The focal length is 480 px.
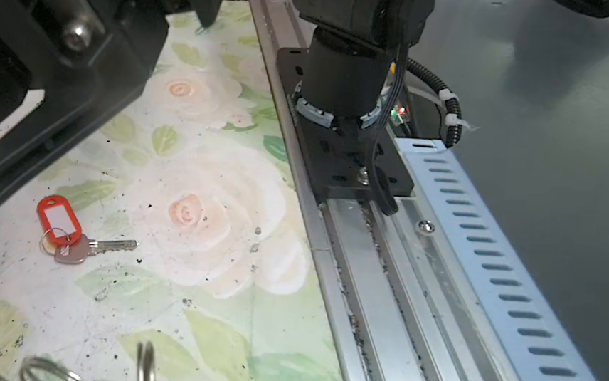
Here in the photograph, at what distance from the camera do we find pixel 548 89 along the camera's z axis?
54.5cm

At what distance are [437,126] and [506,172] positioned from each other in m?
0.064

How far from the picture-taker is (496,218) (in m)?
0.393

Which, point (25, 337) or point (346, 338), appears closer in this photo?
point (25, 337)

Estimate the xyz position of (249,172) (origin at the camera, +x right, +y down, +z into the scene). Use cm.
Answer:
(-4.4, -1.3, 37.4)

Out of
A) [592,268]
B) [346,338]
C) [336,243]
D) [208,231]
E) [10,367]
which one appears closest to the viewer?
[10,367]

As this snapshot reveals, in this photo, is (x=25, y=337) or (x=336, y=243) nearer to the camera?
(x=25, y=337)

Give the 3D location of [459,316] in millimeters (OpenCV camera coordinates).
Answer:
(83, 68, 322)

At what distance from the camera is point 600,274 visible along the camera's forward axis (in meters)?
0.374

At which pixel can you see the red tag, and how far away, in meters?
[72,238], 0.282 meters

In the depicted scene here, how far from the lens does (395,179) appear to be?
391mm

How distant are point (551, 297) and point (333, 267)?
12.6cm

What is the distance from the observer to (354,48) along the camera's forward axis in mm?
389

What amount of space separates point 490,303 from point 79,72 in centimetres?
29.1

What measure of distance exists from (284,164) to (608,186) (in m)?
0.236

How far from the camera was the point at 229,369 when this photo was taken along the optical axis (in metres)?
0.254

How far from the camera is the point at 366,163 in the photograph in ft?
1.271

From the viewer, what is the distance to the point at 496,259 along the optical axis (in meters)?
0.364
